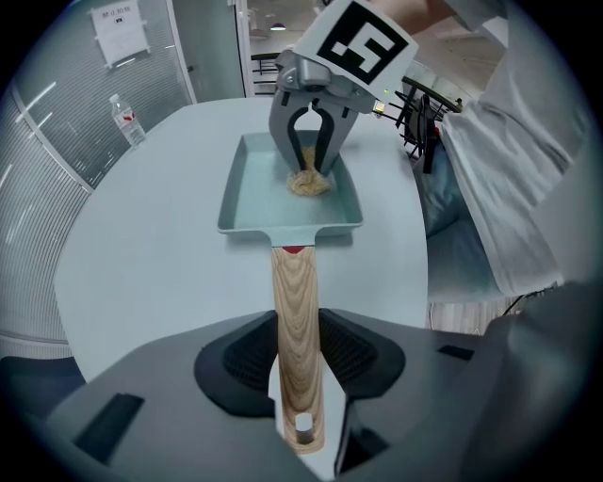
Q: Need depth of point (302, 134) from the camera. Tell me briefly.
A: Relative to the camera, point (302, 134) sits at a depth of 0.202m.
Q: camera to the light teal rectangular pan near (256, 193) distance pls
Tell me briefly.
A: Looking through the camera, the light teal rectangular pan near (256, 193) is about 0.195m away.
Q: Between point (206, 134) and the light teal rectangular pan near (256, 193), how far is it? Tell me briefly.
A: The 3D distance between the light teal rectangular pan near (256, 193) and point (206, 134) comes to 0.271m.
